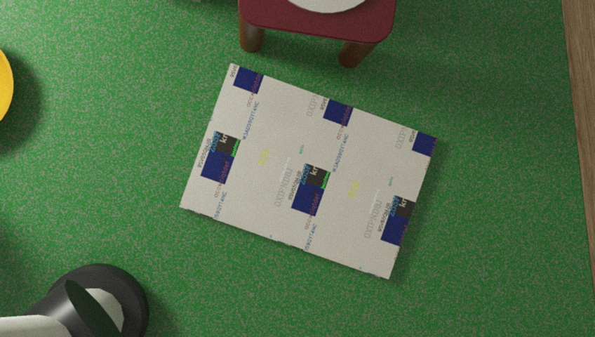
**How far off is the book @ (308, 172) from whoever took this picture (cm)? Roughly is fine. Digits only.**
83

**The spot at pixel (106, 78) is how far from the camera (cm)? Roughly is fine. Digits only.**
83

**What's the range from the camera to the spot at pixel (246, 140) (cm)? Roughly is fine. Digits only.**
83

